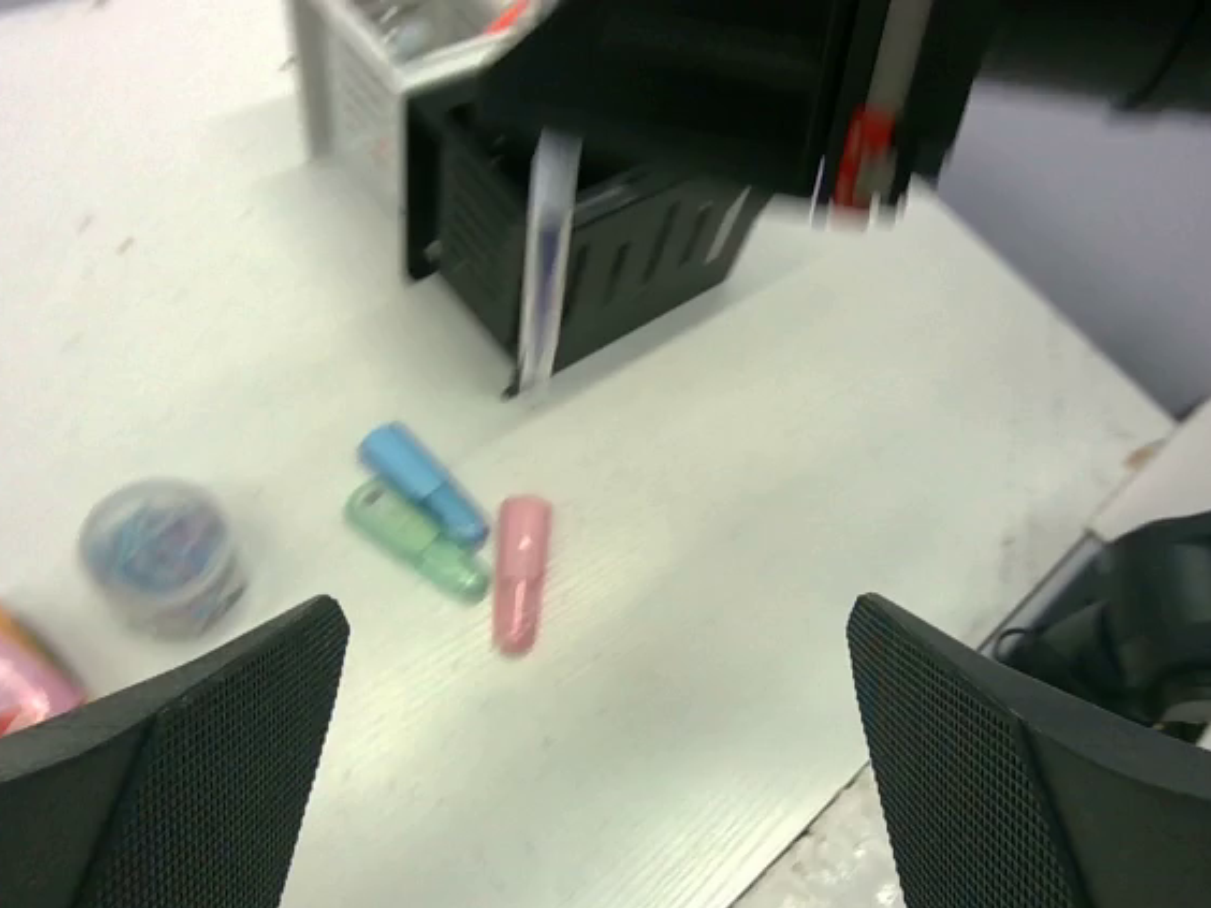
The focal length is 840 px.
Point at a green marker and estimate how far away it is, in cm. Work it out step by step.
Location: (385, 516)
Opposite edges: (354, 494), (486, 590)
Size in the image = sqrt((486 - 354)^2 + (590 - 494)^2) = 163 px
True size: about 8.5 cm
Depth = focal length * true size / size in the image = 840 * 8.5 / 163 = 43.8 cm
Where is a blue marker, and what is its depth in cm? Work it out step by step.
Location: (389, 449)
Opposite edges: (372, 433), (485, 535)
Size in the image = sqrt((485 - 372)^2 + (535 - 433)^2) = 152 px
True size: about 8.3 cm
Depth = focal length * true size / size in the image = 840 * 8.3 / 152 = 45.9 cm
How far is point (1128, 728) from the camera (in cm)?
9.0
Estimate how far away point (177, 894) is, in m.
0.096
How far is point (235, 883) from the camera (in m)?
0.109
